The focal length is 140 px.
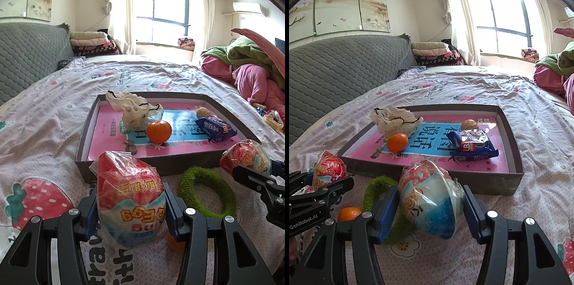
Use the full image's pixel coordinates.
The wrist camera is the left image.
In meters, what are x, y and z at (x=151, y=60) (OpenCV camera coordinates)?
(0.091, -0.762, 1.087)

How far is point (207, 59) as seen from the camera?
0.819m

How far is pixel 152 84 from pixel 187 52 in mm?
2852

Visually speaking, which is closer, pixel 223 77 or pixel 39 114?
pixel 39 114

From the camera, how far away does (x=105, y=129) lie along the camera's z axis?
0.787 feet

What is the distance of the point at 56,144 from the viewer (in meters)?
0.207

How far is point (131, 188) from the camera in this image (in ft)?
0.258

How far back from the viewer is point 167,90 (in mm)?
436

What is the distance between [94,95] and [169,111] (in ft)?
0.738

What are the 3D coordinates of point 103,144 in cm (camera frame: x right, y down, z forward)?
(-6.1, 0.2, 20.6)

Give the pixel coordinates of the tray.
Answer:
[180, 163]

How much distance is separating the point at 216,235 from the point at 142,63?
3.017 feet

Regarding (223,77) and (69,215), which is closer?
(69,215)

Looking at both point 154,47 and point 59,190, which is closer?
point 59,190

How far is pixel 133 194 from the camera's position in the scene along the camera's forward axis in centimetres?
7.7

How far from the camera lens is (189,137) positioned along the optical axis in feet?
0.752

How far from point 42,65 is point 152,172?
1.180 meters

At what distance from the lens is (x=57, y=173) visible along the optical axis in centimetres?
15.3
